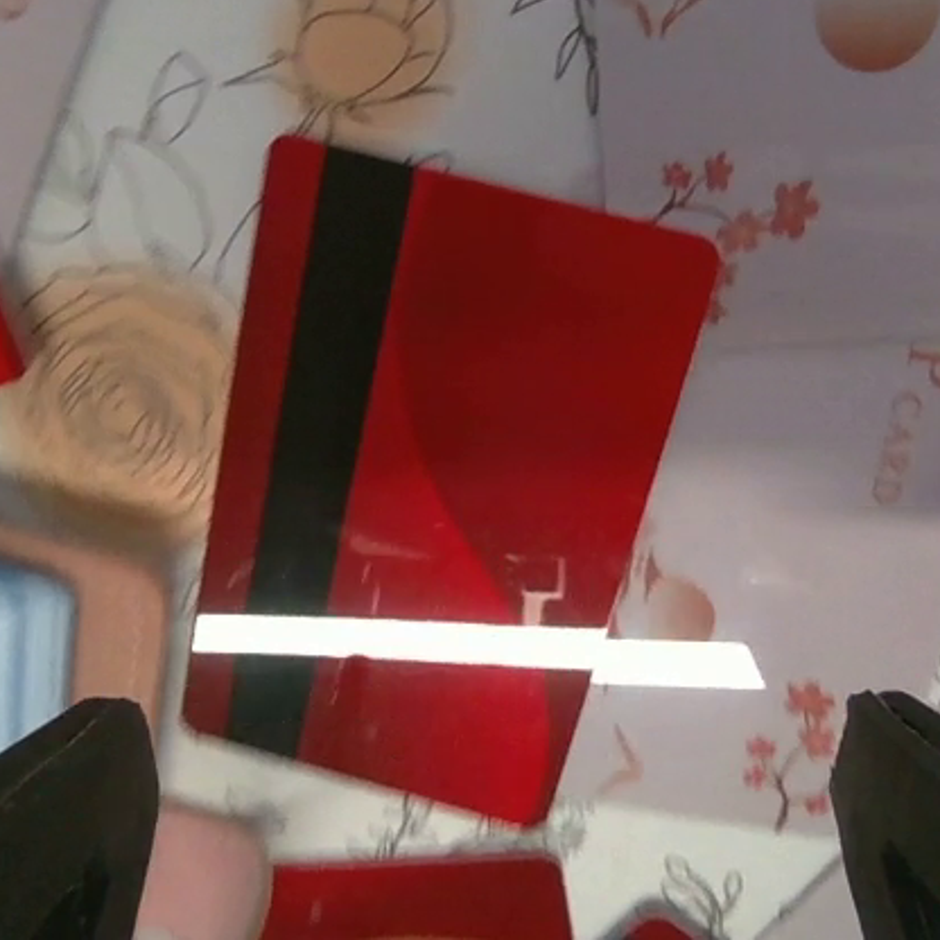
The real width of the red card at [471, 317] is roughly 5 cm.
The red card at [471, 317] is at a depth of 12 cm.
